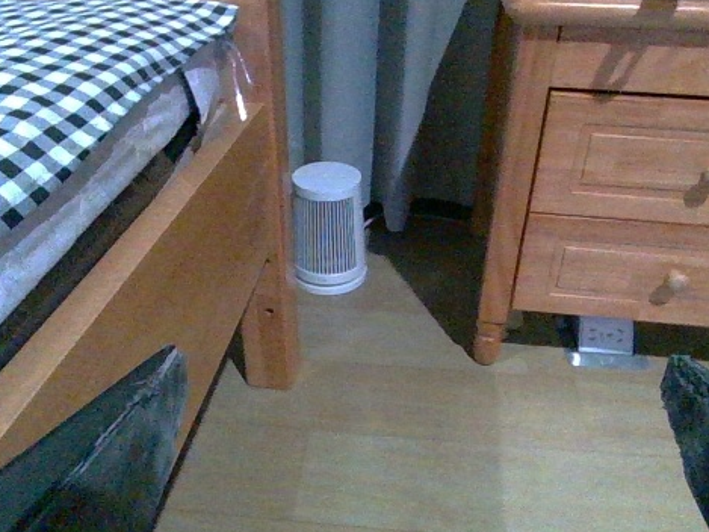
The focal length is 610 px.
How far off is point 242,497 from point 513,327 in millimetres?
461

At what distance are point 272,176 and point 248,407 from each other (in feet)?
1.108

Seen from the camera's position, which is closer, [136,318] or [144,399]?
[144,399]

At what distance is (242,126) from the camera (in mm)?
522

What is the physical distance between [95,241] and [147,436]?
29.5 centimetres

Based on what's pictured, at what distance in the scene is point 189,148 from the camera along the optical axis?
0.477 m

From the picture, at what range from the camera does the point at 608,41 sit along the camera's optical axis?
22.84 inches

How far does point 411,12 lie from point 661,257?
482mm

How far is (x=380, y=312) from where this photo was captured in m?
0.944

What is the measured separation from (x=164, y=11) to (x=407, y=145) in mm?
579

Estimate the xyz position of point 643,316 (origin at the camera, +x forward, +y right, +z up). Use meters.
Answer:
(0.748, 0.363, -0.064)

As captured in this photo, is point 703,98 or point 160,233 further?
point 703,98

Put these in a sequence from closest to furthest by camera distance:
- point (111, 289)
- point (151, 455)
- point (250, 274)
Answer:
point (151, 455) < point (111, 289) < point (250, 274)

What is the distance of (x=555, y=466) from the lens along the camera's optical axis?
2.331 ft

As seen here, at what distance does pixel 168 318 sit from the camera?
387mm

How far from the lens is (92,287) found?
32.4 centimetres

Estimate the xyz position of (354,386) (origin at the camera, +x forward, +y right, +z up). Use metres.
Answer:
(0.820, 0.000, -0.162)

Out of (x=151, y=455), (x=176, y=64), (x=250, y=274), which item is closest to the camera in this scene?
(x=151, y=455)

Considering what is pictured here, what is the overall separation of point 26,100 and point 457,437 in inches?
24.04

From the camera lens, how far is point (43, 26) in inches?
15.95

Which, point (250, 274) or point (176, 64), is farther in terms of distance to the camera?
point (250, 274)

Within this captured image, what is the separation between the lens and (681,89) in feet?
1.942

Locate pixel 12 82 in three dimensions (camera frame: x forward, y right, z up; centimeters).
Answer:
(30.6, -17.4, 9.3)
